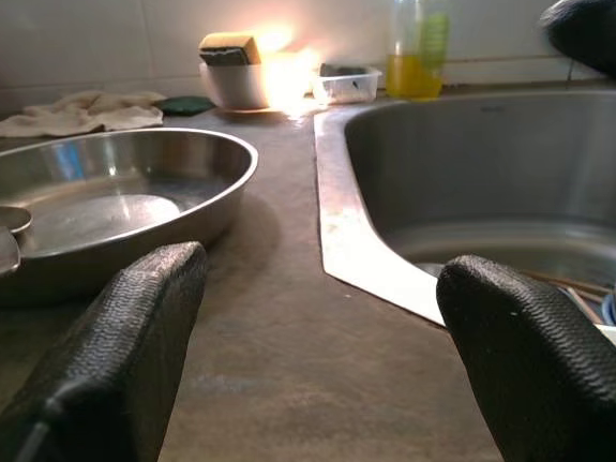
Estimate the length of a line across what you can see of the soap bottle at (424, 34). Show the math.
Physical size: about 6.6 cm
Edge pixels: (390, 31), (446, 36)
Apparent size = sqrt((446 - 390)^2 + (36 - 31)^2) = 56 px
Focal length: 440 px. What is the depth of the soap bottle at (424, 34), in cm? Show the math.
Distance from the camera = focal length * physical size / apparent size = 440 * 6.6 / 56 = 51.9 cm
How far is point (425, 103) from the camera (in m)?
0.536
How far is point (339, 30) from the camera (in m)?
0.572
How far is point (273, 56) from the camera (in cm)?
59.0
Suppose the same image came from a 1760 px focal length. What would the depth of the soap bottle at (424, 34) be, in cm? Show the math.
Distance from the camera = focal length * physical size / apparent size = 1760 * 6.6 / 56 = 207.4 cm
